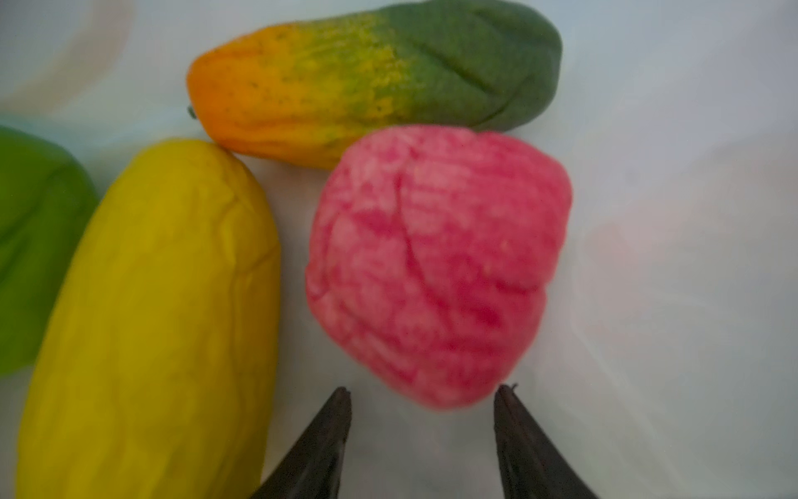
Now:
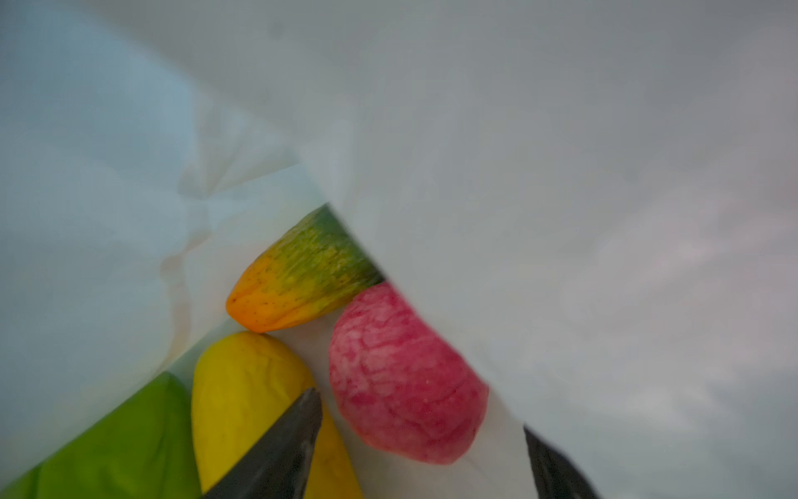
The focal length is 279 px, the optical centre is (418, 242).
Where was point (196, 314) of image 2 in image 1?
[88, 115]
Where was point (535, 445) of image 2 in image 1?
on the gripper
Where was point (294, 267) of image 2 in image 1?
moved
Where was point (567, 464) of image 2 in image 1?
on the gripper
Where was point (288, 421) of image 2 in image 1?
on the gripper
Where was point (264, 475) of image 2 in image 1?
on the gripper
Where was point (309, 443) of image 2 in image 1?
on the gripper
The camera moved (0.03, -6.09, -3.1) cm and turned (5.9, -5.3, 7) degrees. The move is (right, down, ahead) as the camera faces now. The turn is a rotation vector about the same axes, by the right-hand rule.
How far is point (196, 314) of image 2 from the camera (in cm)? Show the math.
Match in image 1: (88, 115)
Lens distortion: small, but non-square pixels can throw off triangulation
Depth ≈ 16.5 cm
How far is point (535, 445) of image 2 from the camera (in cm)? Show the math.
Match in image 1: it moves with the camera, so can't triangulate
Depth ≈ 8.4 cm
